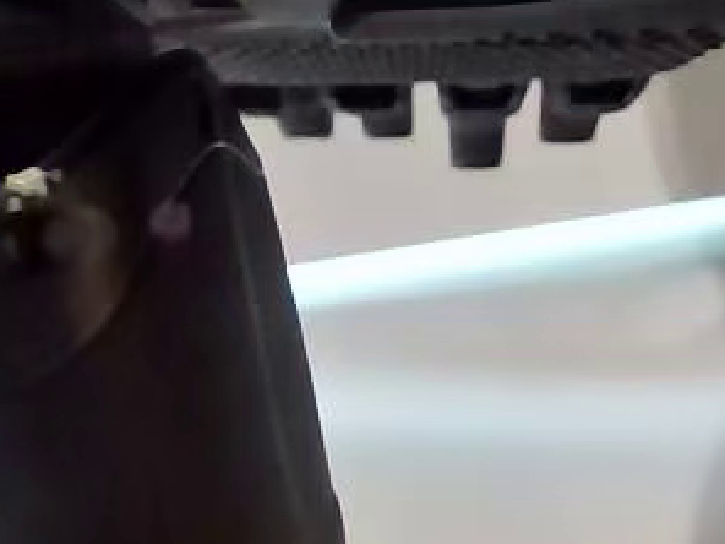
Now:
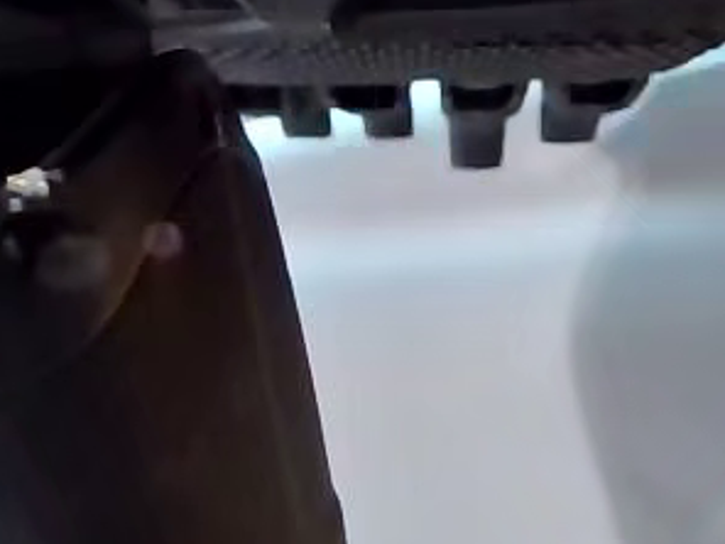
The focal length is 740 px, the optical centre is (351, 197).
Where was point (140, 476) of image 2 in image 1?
on the gripper
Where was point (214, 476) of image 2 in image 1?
on the gripper
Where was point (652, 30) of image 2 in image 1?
on the gripper
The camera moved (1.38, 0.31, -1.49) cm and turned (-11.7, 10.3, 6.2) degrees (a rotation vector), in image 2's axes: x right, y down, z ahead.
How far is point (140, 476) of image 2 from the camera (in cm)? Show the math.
Match in image 1: it moves with the camera, so can't triangulate
Estimated depth ≈ 6.5 cm
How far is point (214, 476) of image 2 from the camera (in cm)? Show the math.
Match in image 1: it moves with the camera, so can't triangulate
Estimated depth ≈ 7.2 cm
